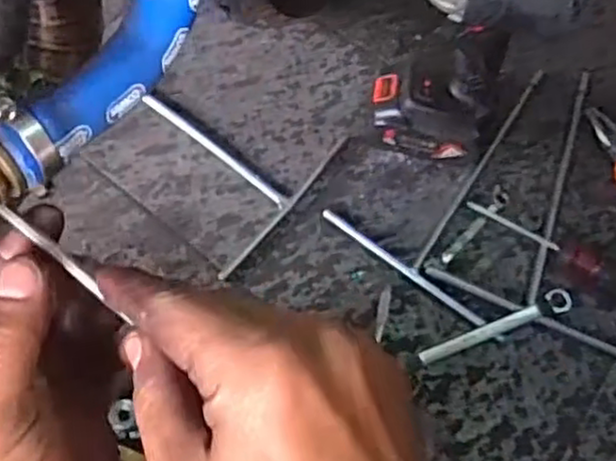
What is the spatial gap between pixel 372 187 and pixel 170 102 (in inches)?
8.64

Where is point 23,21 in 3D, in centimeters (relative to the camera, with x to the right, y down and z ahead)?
(-12.0, -8.8, 28.4)

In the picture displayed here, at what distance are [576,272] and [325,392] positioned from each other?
53.8 cm

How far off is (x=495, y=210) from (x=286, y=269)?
0.210 metres

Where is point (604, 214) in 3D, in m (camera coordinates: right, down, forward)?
(0.286, -0.018, 0.735)

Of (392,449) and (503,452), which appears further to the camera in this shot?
(503,452)

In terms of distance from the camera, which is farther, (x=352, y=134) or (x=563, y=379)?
(x=352, y=134)

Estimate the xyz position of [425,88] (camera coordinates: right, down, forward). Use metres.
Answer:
(0.107, -0.132, 0.664)

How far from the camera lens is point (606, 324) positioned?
0.693m

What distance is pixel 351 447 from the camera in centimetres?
21.0

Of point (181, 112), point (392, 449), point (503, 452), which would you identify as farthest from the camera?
point (181, 112)

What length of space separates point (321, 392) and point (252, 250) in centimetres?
46.2

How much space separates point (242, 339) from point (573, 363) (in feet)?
1.730

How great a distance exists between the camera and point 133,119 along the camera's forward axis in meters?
0.695

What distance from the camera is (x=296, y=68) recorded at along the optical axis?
74.6cm

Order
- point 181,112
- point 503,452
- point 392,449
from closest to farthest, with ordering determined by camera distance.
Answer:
point 392,449 < point 503,452 < point 181,112

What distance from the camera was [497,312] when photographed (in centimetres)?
66.9

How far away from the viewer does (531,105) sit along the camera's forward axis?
0.758 m

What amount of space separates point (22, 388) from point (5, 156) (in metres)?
0.078

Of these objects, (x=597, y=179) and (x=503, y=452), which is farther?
(x=597, y=179)

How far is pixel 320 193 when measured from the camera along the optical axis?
69.5cm

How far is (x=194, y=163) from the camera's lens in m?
0.684

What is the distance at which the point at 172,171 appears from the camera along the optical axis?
680 millimetres
